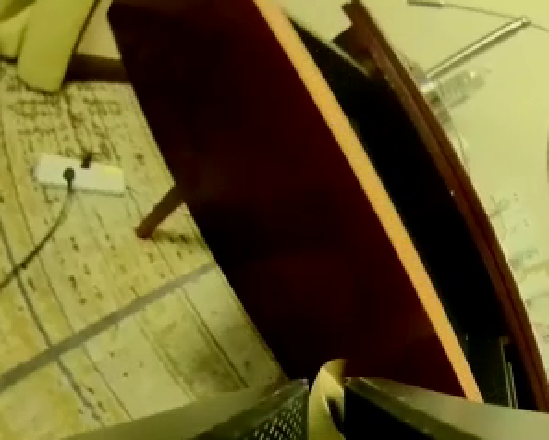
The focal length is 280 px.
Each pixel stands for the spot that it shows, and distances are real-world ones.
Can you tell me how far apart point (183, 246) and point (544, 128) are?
1163mm

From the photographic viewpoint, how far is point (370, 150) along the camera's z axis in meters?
0.386

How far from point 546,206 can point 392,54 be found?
76.2 cm

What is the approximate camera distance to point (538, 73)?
557 mm

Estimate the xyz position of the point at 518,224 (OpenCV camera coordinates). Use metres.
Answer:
(0.753, 0.003, 0.674)

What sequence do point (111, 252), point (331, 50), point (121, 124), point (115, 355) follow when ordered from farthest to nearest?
point (121, 124), point (111, 252), point (115, 355), point (331, 50)

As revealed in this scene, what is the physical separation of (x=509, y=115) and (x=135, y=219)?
3.750ft

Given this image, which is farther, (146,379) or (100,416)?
(146,379)

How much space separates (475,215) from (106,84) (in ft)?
3.811

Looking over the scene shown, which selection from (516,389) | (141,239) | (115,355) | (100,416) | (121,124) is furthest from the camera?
(121,124)

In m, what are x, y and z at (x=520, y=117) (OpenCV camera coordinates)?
(0.710, -0.325, 0.618)

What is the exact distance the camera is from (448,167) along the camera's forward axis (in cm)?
30.0

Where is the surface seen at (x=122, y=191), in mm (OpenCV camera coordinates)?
(-436, -85, 781)

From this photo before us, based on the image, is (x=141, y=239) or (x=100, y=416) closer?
(x=100, y=416)

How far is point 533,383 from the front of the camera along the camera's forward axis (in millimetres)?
276

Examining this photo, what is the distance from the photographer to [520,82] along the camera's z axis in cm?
59.5

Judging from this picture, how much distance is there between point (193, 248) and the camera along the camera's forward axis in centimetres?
89.3

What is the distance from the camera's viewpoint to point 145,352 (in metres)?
0.637

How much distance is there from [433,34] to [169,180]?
97.8 cm

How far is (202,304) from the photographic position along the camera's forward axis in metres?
0.817

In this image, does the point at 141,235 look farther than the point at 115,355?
Yes

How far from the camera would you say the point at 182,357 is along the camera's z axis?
0.692 m

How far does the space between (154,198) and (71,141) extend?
0.300 metres
